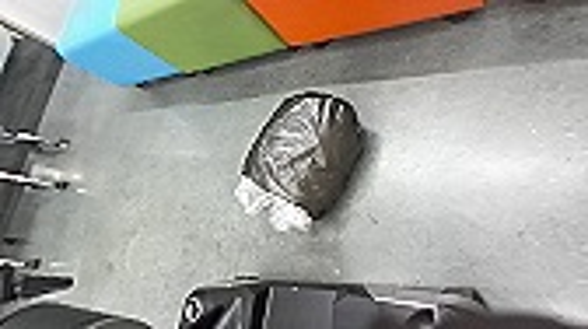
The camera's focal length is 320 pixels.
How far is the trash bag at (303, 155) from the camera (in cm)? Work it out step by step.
Physical size ≈ 37.0 cm
Opposite edges: (271, 221), (332, 99)
Size in pixels = √((332 - 271)² + (221 - 99)²) = 136 px
Distance from the camera = focal length · physical size / size in pixels = 320 · 37.0 / 136 = 87.1 cm
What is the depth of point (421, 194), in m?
0.823
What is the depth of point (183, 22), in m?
1.076
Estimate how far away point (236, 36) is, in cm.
110.5
